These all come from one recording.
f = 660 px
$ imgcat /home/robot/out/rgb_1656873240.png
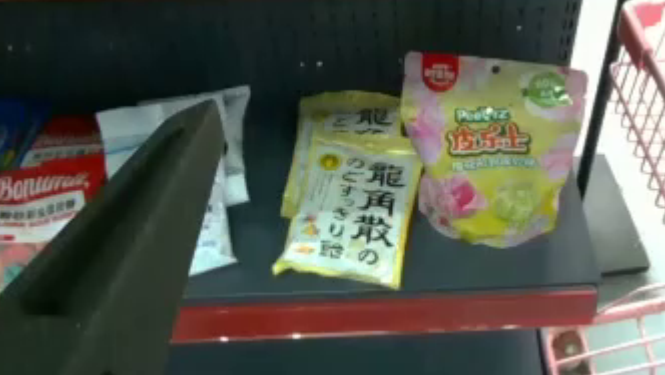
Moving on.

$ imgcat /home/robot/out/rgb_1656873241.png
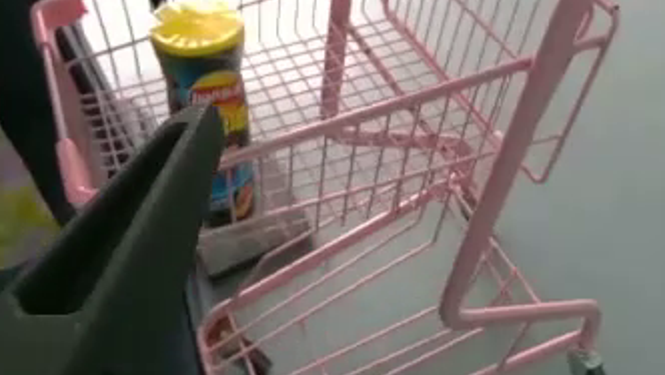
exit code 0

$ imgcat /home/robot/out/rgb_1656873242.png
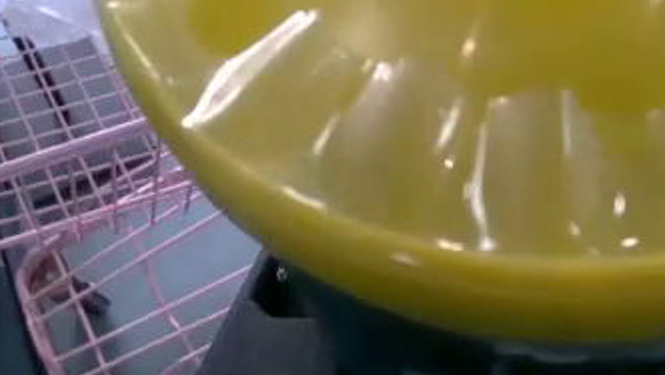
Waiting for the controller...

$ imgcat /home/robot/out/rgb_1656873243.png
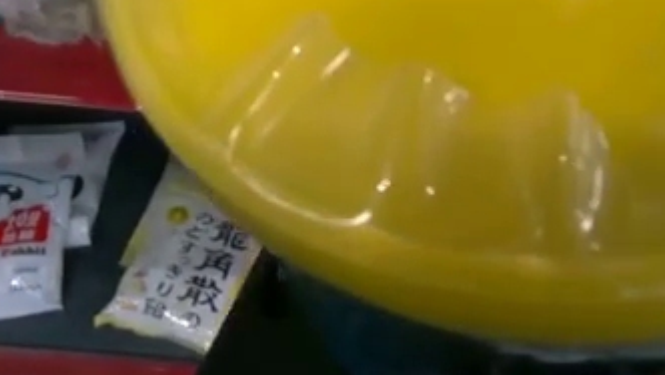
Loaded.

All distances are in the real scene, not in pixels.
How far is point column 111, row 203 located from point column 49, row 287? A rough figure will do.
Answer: 0.12 meters
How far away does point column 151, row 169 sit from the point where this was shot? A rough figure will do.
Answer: 0.85 meters
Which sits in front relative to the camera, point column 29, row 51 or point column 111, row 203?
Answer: point column 29, row 51
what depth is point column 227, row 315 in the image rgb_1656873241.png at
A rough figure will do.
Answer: 1.15 meters
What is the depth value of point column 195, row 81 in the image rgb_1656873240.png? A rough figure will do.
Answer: 0.85 meters
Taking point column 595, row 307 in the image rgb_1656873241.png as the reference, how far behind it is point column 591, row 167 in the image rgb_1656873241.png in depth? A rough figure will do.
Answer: 0.46 meters
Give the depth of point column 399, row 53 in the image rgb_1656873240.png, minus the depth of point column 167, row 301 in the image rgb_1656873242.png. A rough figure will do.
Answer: -0.28 meters
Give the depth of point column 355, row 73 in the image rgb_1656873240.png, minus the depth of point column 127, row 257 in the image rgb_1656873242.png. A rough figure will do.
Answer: -0.29 meters
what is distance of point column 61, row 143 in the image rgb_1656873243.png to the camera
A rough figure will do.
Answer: 0.81 meters
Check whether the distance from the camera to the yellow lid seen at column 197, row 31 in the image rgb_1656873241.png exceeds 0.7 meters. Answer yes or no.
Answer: no
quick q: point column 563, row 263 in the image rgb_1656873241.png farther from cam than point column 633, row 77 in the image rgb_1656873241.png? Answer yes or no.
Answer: no
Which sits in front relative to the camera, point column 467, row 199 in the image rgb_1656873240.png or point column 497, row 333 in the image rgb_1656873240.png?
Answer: point column 467, row 199 in the image rgb_1656873240.png
